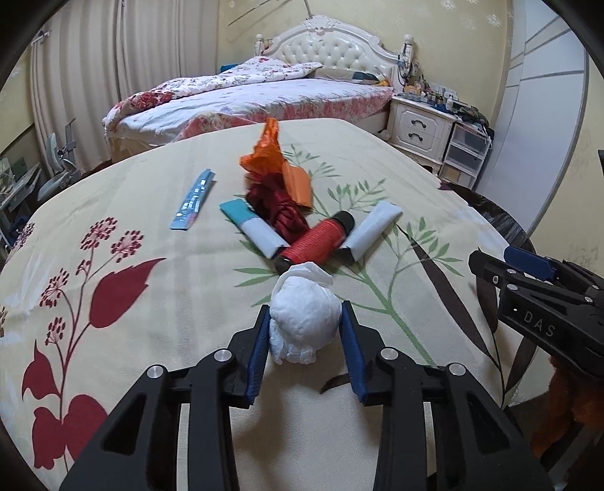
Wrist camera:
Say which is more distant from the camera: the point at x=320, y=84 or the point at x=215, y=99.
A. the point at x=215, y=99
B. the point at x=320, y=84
B
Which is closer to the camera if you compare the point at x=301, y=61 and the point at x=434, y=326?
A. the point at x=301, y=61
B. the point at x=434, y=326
B
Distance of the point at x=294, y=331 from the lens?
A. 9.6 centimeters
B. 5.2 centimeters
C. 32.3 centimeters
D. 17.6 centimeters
A
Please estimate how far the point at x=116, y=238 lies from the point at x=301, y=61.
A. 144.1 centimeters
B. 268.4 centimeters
B
